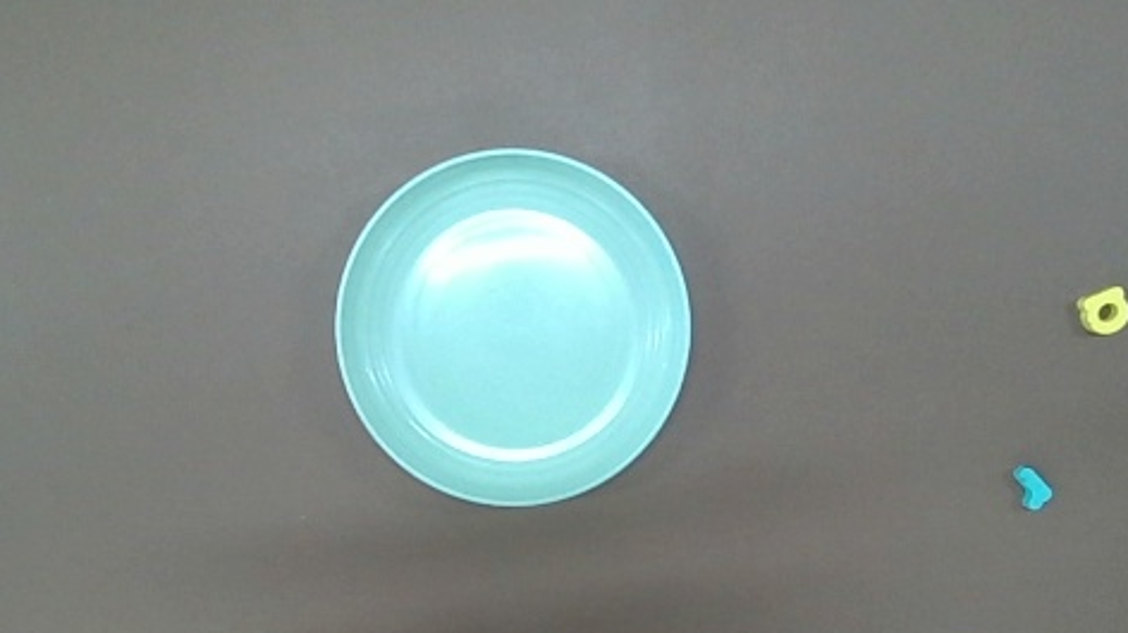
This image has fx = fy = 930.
Operator: Do you know how wide the green plate at pixel (515, 321) is, in millimeters? Say it as you would aloud.
Robot: One hundred ninety-six millimetres.
Operator: What's the camera's distance to the green plate at pixel (515, 321), in millimeters? Say it as you would aloud.
Robot: Five hundred thirty-two millimetres.
